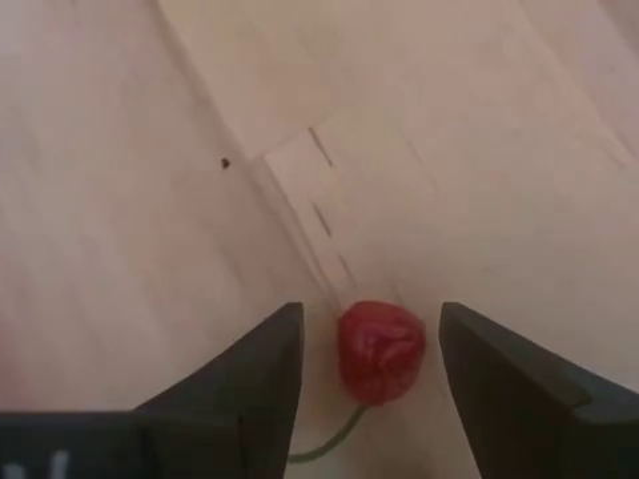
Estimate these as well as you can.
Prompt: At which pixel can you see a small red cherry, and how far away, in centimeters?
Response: (381, 349), 10.3 centimetres

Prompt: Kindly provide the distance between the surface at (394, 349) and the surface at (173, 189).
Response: 8.0 centimetres

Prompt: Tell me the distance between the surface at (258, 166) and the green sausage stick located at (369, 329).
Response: There isn't a green sausage stick in this view.

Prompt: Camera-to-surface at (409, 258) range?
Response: 12.0 centimetres

